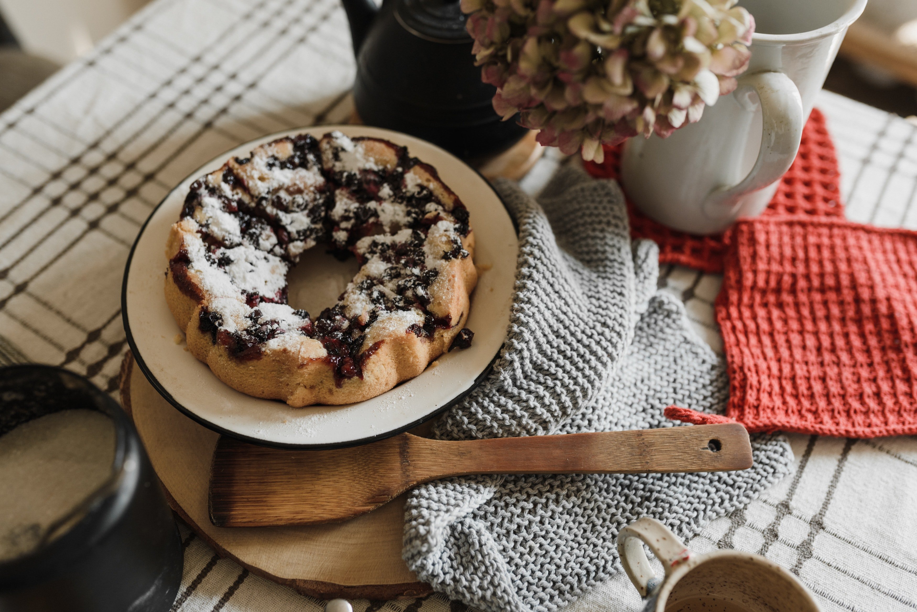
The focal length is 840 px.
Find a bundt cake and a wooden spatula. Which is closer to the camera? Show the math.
Bundt cake: pixel (344, 219), depth ≈ 54.3 cm
Wooden spatula: pixel (426, 460), depth ≈ 48.1 cm
Depths: 48.1 < 54.3
Answer: wooden spatula
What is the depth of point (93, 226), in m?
0.611
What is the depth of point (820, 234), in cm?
58.2
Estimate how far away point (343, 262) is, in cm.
56.3
